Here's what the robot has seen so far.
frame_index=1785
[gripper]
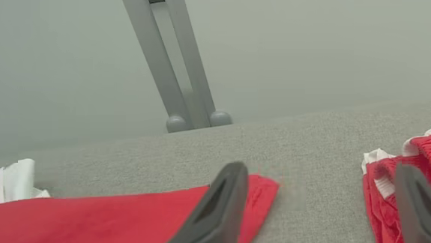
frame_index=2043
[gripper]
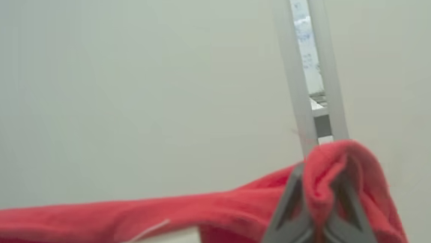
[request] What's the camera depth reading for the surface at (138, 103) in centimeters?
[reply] 92.5
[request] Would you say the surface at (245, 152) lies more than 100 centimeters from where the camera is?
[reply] No
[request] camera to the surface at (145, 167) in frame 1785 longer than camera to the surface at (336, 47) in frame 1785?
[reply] No
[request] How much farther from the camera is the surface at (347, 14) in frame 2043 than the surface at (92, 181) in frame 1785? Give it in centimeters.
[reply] 30.3
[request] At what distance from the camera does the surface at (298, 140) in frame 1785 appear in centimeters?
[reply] 37.6
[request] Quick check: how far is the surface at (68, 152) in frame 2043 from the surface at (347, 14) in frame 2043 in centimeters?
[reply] 75.4
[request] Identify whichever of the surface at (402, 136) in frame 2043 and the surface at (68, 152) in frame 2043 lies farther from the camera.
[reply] surface at (68, 152) in frame 2043
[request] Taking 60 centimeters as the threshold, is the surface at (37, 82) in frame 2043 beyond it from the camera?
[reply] Yes
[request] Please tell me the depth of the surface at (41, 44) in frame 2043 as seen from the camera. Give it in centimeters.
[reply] 104.0
